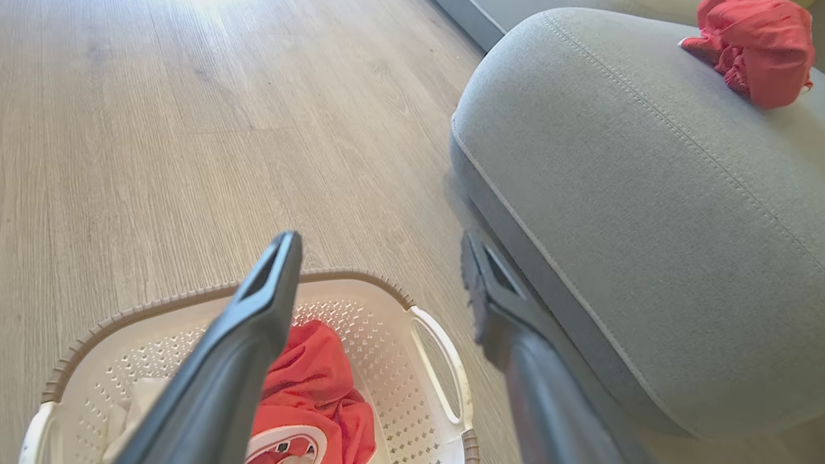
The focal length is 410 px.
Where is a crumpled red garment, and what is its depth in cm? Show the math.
Location: (759, 44)
Endpoints: (698, 15), (810, 71)
Apparent size = sqrt((810 - 698)^2 + (71 - 15)^2) = 125 px
Real size: about 13.5 cm
Distance from the camera = focal length * real size / apparent size = 410 * 13.5 / 125 = 44.3 cm
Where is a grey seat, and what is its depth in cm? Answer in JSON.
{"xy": [660, 220], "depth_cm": 43.0}
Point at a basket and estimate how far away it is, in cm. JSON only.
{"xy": [145, 314], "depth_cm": 30.9}
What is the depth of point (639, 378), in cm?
47.2
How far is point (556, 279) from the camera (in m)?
0.556
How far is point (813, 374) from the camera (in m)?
0.349
